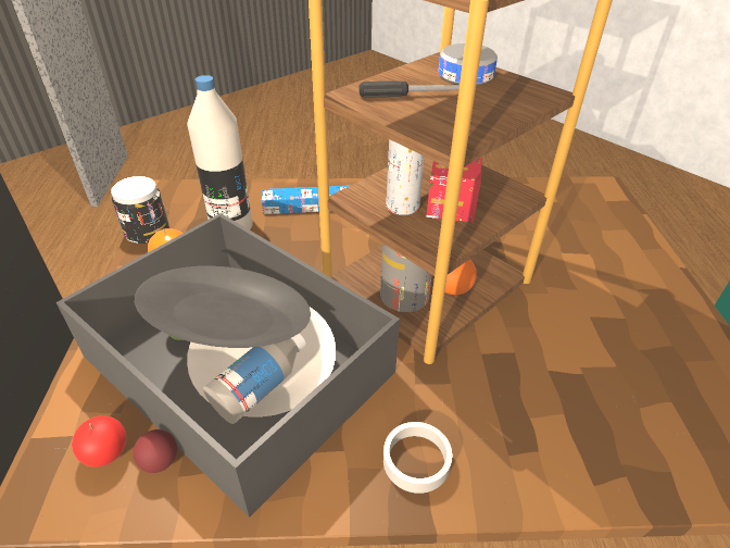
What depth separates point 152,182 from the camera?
41.43 inches

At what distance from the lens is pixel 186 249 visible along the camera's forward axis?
36.29 inches

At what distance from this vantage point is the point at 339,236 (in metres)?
1.11

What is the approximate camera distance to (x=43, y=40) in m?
2.08

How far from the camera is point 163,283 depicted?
80.1 cm

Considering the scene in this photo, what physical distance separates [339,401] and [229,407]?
0.15 metres

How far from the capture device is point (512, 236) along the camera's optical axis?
1.11 meters

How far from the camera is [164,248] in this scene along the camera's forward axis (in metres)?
0.88

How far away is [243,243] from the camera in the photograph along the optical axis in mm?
941

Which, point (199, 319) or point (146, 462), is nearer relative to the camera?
point (146, 462)

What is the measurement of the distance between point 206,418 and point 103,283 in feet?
0.86

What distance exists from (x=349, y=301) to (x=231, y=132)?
0.40 metres

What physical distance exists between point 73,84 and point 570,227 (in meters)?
2.16

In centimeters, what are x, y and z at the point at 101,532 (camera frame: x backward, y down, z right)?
(-65.6, 31.5, -32.1)

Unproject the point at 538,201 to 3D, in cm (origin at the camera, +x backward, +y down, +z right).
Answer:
(-87.5, -11.8, 28.2)

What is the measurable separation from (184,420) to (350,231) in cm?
58.1

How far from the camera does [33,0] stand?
6.583 ft

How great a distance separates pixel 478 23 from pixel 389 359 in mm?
472

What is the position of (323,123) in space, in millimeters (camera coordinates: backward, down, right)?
(-779, -218, -61)
